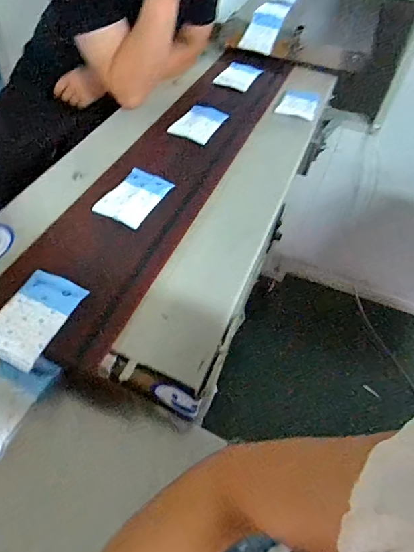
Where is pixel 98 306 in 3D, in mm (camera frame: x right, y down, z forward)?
(-168, 46, 617)

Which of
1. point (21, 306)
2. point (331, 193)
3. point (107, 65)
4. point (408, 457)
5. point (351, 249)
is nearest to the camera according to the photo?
point (408, 457)

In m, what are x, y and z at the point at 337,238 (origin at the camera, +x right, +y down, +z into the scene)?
(0.536, -0.160, 1.720)

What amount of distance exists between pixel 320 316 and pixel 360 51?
3.013ft

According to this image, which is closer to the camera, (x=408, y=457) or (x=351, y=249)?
(x=408, y=457)

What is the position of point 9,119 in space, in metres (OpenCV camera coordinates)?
(-0.528, -0.418, 1.016)

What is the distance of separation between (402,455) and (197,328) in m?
0.337

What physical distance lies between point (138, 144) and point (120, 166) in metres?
0.082

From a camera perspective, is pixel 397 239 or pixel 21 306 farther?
pixel 397 239

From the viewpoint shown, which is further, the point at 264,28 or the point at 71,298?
the point at 264,28

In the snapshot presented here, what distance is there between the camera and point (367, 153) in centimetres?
125.8

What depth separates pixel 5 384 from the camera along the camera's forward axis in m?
0.536

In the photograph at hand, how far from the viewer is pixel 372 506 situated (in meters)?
0.241

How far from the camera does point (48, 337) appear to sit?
19.99 inches

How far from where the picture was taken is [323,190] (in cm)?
150.7

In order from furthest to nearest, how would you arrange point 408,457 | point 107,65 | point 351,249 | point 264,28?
point 351,249 → point 264,28 → point 107,65 → point 408,457

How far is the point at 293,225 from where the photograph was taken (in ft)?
5.925

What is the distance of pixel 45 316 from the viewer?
1.703ft

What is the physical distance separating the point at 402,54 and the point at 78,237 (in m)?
0.966

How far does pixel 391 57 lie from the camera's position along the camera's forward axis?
3.569 feet

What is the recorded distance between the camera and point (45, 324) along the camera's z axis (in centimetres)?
51.5

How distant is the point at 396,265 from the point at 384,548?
1.555 metres

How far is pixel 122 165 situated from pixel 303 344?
113.4cm
